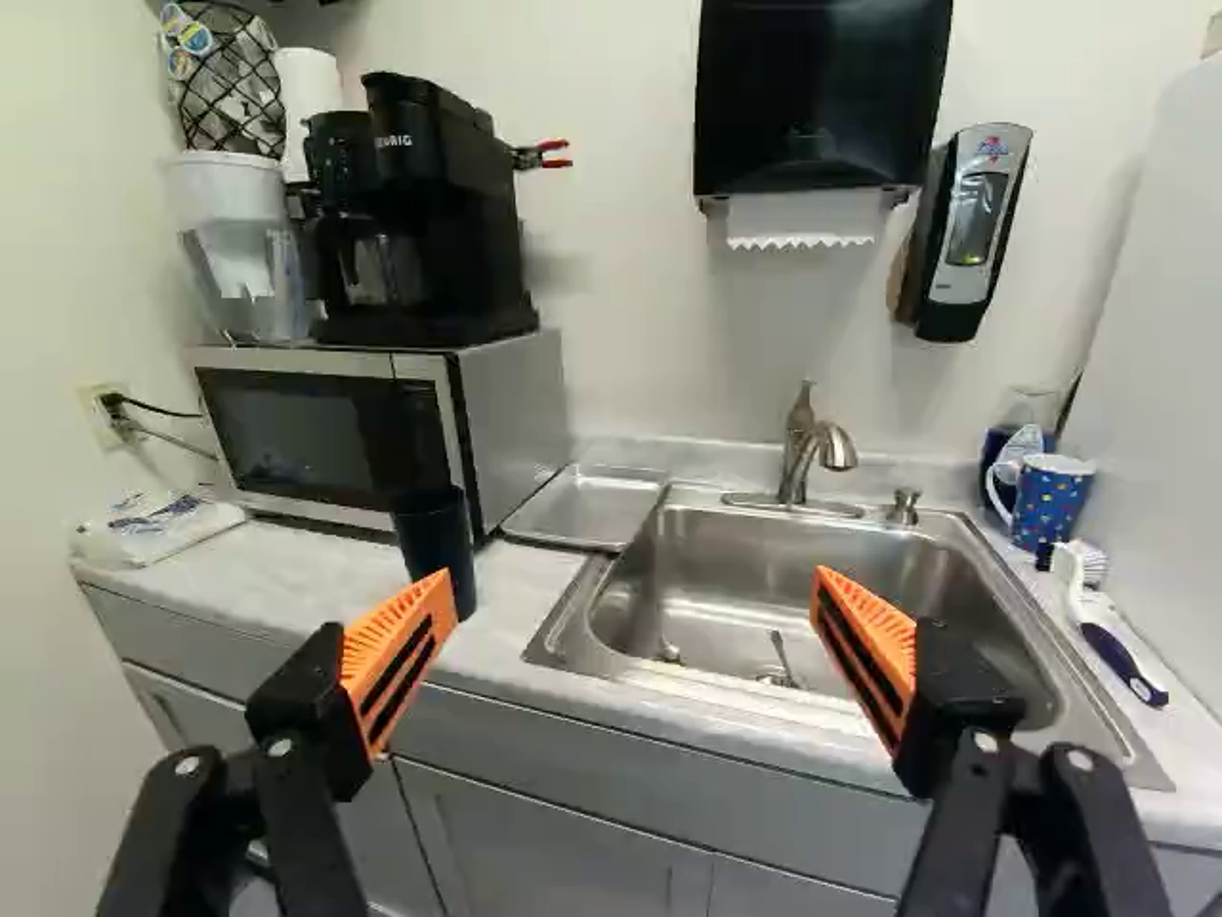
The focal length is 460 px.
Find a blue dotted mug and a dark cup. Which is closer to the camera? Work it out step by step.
Blue dotted mug: pixel (1049, 503), depth ≈ 68.2 cm
Dark cup: pixel (438, 543), depth ≈ 53.8 cm
Comparison: 53.8 < 68.2
Answer: dark cup
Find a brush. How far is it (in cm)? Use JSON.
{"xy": [1114, 646], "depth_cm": 49.9}
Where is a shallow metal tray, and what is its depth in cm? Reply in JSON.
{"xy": [589, 507], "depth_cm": 89.2}
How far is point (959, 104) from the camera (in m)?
0.668
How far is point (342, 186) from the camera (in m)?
0.644
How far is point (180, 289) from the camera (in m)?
0.835
